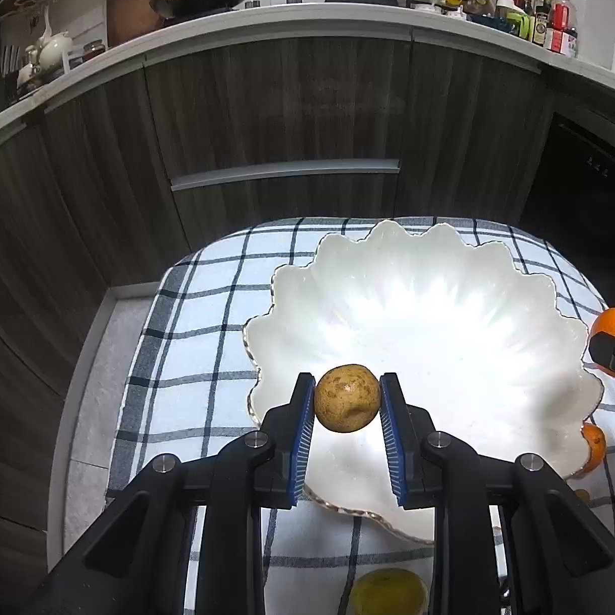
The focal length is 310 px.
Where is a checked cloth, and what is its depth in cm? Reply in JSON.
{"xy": [192, 375], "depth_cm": 25.1}
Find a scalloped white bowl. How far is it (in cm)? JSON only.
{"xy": [474, 336], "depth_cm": 28.7}
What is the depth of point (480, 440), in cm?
21.6
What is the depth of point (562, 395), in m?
0.21
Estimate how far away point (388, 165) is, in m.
0.71
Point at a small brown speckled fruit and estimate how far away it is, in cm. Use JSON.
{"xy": [346, 397], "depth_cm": 10.4}
